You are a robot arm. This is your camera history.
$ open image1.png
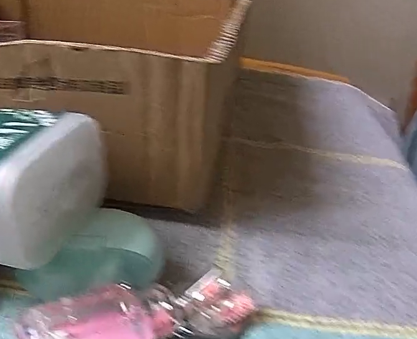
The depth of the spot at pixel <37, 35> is 16.8 in.
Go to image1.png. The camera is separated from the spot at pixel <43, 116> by 6.6 in.
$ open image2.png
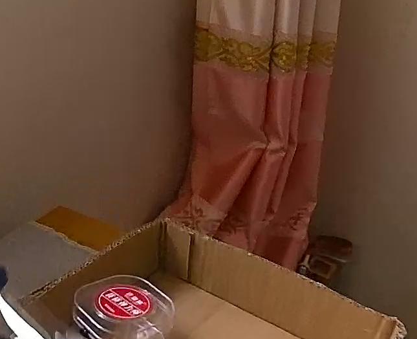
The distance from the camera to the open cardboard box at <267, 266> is 16.5 in.
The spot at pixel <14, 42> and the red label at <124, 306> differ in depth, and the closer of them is the red label at <124, 306>.
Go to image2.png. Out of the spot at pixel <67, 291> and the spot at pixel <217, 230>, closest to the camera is the spot at pixel <67, 291>.
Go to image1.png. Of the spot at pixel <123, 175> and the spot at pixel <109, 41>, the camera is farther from the spot at pixel <109, 41>.
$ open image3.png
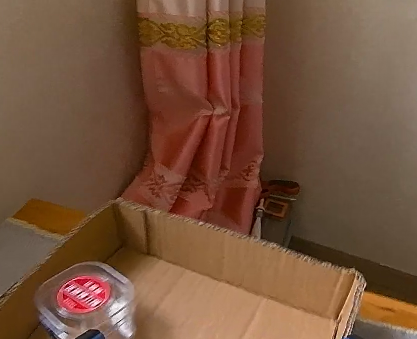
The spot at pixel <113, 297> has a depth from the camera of 11.1 in.
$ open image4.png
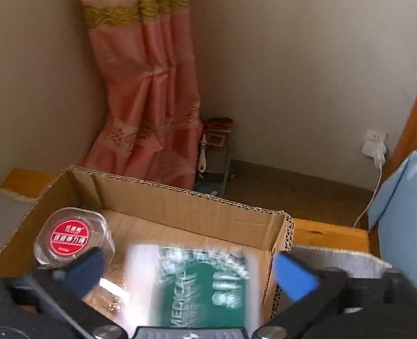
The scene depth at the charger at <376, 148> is 34.1 in.
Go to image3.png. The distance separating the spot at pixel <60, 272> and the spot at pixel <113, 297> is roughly 2.2 in.
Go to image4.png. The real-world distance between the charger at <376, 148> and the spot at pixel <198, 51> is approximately 27.6 in.
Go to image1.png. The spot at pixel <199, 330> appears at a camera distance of 6.4 in.
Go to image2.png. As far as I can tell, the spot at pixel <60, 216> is 23.1 in from the camera.
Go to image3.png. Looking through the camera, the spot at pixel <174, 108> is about 29.5 in away.
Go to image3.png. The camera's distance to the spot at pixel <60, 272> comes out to 11.8 in.
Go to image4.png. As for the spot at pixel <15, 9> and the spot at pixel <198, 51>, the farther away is the spot at pixel <198, 51>.
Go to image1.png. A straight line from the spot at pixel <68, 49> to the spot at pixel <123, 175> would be 2.5 in long.
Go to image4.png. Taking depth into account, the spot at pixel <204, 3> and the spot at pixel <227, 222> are 29.1 in apart.
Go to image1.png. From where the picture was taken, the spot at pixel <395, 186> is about 11.2 in away.
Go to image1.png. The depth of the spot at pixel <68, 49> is 7.2 in.
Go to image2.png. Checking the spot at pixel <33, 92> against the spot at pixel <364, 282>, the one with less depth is the spot at pixel <33, 92>.
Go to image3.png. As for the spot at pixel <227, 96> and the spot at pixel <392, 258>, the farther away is the spot at pixel <392, 258>.
